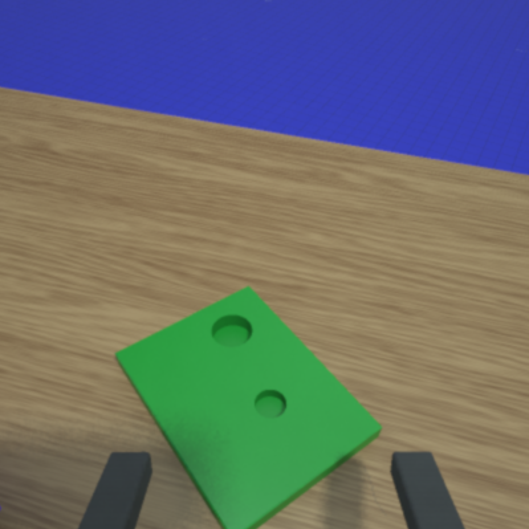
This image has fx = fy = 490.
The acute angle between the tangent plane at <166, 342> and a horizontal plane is 0°.
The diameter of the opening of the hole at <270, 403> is 1.2 cm.
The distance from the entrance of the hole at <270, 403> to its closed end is 0.5 cm.
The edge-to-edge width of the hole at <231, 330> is 1.6 cm.
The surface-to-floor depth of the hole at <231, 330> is 0.7 cm.
